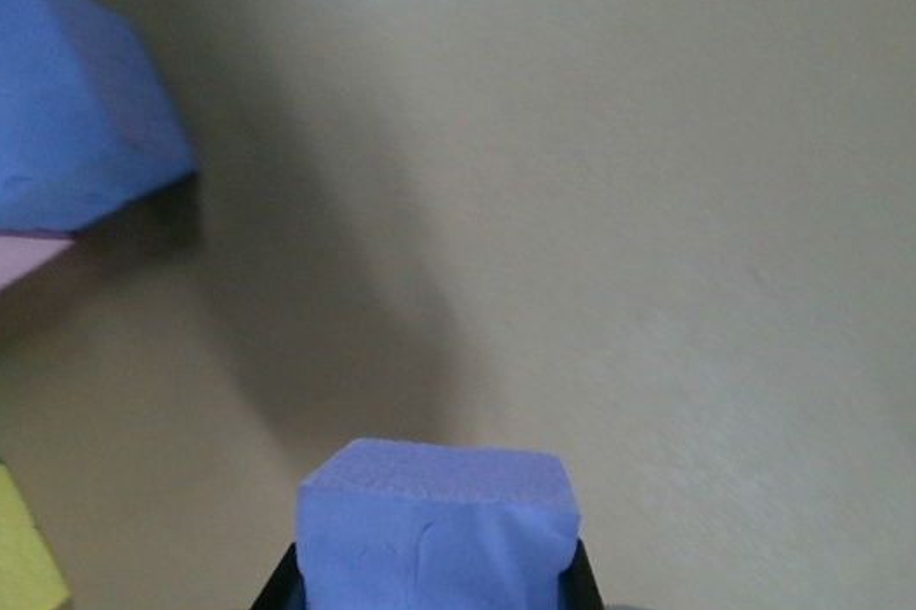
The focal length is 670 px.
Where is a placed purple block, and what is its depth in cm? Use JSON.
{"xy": [432, 550], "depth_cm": 13.2}
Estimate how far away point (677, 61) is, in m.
0.250
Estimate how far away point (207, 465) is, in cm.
27.0
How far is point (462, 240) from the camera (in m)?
0.259
